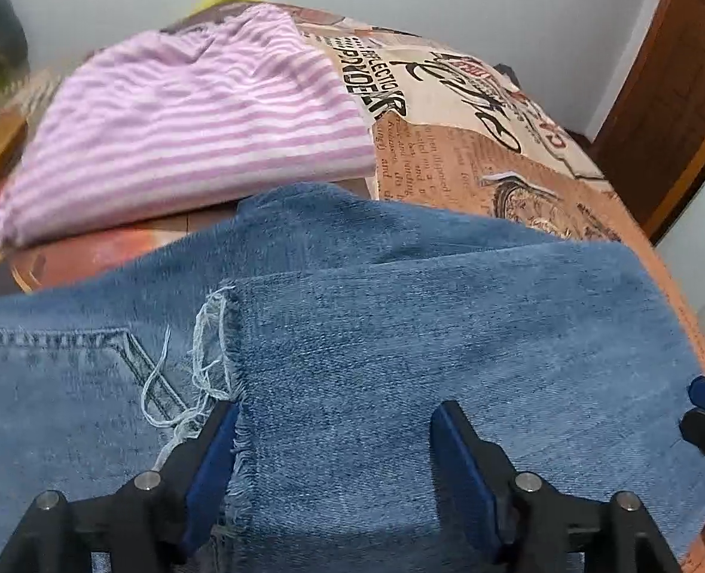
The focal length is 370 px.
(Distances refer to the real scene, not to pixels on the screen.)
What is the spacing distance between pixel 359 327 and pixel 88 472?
0.111m

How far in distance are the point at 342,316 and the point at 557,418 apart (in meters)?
0.090

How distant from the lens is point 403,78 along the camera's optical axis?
45.6 cm

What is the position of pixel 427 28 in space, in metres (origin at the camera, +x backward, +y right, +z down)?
(-1.301, 0.342, -1.143)

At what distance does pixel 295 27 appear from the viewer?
28.4cm

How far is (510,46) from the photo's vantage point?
1402 mm

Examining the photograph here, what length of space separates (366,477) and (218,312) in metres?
0.074

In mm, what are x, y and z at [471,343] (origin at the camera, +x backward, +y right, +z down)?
(-128, 44, 20)

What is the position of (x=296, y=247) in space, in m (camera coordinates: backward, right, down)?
(-0.156, -0.024, -0.017)

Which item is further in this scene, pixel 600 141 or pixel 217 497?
pixel 600 141

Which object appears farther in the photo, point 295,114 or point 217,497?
point 295,114

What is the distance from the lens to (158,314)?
132 millimetres

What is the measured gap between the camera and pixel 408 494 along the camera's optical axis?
0.316 ft

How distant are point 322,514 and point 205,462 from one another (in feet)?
0.125

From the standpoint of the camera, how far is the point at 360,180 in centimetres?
25.4

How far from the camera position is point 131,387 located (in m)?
0.111

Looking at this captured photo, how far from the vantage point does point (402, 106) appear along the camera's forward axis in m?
0.323

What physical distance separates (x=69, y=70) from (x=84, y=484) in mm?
985

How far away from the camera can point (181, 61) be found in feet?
0.844

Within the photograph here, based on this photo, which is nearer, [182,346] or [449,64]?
[182,346]

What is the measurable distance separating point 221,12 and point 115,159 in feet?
1.795

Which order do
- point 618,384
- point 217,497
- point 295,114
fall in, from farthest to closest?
point 295,114 > point 618,384 > point 217,497

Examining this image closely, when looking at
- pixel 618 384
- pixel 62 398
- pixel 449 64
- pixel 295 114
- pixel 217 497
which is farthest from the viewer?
pixel 449 64
